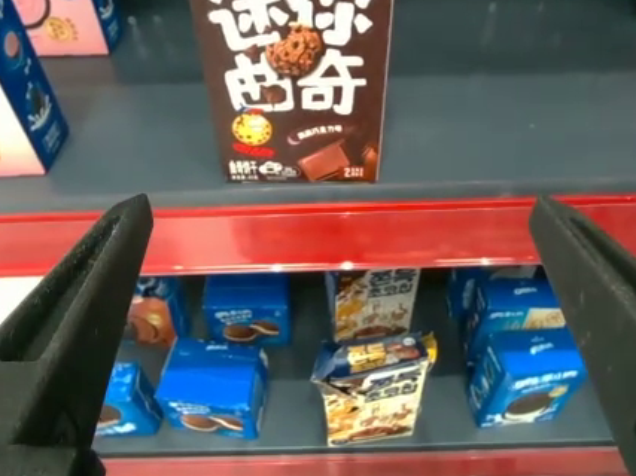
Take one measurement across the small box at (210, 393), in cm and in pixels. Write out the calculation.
Physical size ≈ 9.7 cm
Opposite edges: (206, 432), (217, 343)
Size in pixels = √((217 − 206)² + (432 − 343)²) = 90 px
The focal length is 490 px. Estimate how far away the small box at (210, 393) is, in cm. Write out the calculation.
Depth = focal length × physical size / size in pixels = 490 × 9.7 / 90 = 52.8 cm
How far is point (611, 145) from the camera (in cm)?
28.9
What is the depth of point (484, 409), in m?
0.535
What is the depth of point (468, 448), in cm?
54.6
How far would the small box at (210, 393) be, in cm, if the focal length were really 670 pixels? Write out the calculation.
Depth = focal length × physical size / size in pixels = 670 × 9.7 / 90 = 72.2 cm
